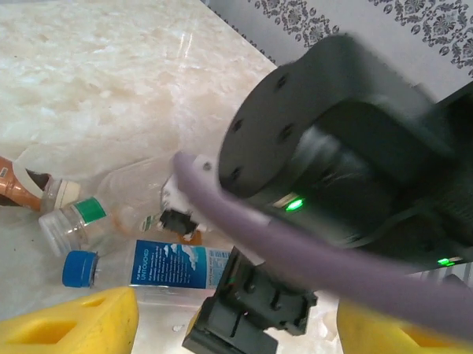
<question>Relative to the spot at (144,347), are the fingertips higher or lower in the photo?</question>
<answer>Higher.</answer>
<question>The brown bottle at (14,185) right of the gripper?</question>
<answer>No.</answer>
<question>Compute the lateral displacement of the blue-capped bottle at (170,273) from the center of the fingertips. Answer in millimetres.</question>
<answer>left by 56</answer>
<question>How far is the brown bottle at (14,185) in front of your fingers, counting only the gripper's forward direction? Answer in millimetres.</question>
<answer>174</answer>
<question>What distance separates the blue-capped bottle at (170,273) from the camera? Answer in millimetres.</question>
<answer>258</answer>
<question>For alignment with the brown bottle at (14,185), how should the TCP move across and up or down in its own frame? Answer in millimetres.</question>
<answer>left by 196, down by 41</answer>
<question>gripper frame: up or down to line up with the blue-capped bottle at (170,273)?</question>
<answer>down</answer>
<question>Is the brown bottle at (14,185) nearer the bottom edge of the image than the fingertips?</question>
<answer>No.</answer>
